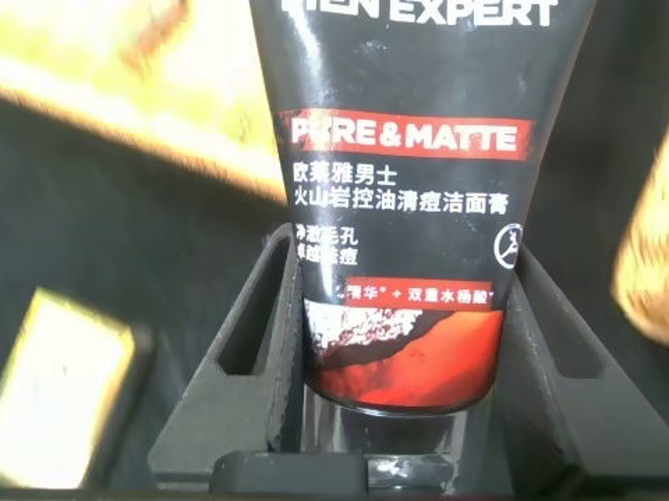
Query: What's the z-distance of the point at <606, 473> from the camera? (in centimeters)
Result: 6.7cm
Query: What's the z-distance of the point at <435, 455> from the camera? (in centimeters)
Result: 9.8cm
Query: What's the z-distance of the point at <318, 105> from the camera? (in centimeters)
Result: 8.6cm
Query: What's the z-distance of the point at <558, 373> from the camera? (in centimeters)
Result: 8.0cm
